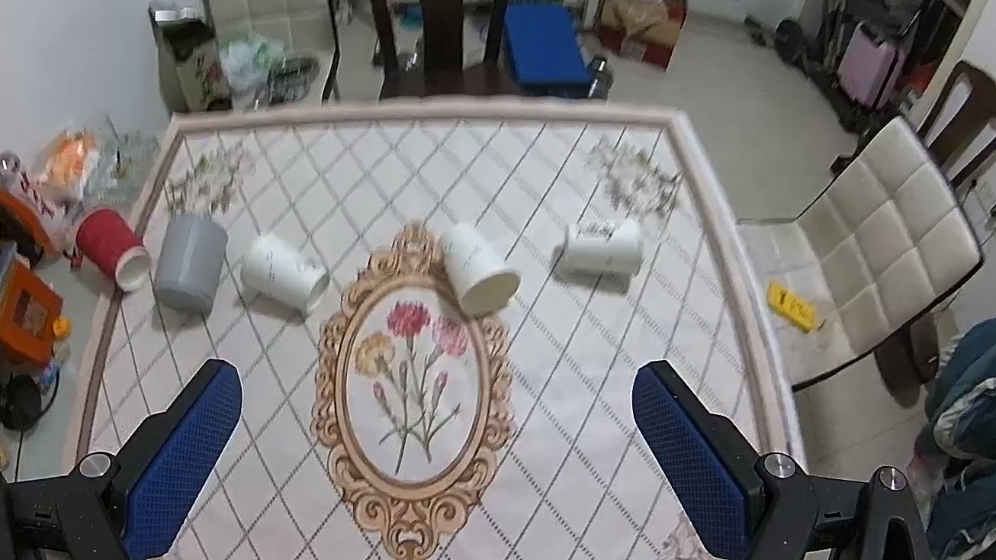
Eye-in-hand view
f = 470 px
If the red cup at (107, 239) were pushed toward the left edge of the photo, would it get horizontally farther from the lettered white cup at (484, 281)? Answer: yes
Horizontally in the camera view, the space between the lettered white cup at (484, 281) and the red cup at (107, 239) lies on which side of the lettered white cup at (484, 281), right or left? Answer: left
